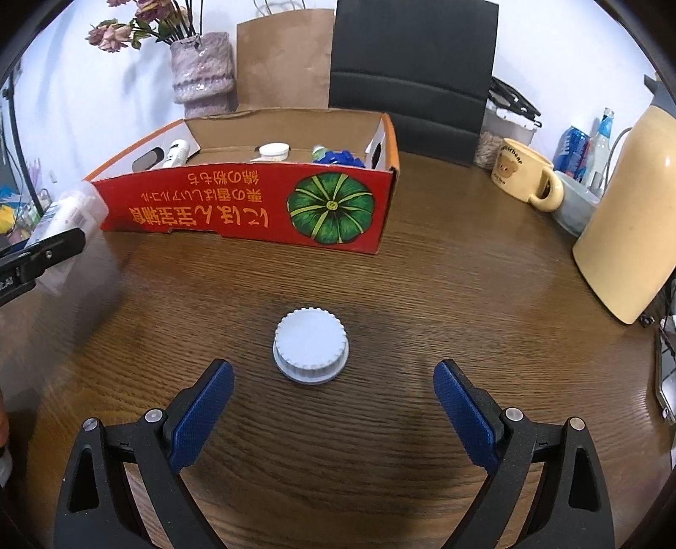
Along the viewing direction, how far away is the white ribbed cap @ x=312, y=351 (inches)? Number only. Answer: 4.8
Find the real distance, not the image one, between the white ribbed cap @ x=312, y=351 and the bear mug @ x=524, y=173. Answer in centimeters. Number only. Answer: 38.1
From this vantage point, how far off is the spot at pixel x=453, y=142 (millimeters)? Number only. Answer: 343
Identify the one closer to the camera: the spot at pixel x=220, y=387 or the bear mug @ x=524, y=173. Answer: spot at pixel x=220, y=387
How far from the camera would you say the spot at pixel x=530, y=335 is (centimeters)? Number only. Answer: 15.0
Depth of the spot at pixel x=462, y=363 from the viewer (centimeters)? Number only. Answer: 13.7
